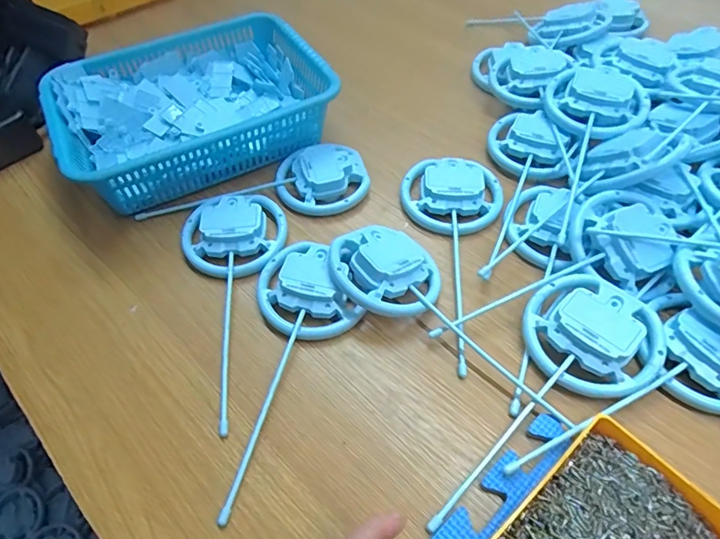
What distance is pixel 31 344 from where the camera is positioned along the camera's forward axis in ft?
1.32

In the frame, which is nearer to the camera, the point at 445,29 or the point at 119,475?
the point at 119,475

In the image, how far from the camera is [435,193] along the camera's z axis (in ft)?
1.55

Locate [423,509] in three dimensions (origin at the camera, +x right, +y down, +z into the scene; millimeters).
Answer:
(44, 169, 319)

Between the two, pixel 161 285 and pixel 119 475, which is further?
pixel 161 285

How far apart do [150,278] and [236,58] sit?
324 mm

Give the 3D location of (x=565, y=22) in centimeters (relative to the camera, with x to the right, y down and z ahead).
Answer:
(28.5, -34.4, 65.9)

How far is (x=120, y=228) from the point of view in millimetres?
478

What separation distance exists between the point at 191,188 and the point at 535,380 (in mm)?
396

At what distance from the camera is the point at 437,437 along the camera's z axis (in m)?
0.35

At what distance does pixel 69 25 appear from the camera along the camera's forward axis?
25.66 inches

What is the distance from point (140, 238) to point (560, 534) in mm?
449

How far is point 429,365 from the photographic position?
390 millimetres

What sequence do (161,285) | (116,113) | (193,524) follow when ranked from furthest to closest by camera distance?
(116,113) > (161,285) > (193,524)

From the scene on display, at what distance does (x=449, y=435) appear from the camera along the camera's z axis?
35.2cm

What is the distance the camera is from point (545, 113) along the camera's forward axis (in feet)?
1.75

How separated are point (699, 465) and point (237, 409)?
346 mm

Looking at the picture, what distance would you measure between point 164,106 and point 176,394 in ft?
1.10

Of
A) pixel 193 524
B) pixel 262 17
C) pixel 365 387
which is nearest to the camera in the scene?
pixel 193 524

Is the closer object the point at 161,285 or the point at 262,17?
the point at 161,285

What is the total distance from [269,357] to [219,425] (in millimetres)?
72

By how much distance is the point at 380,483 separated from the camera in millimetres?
331

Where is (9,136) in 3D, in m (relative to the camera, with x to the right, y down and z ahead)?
(-0.409, -0.155, 0.515)
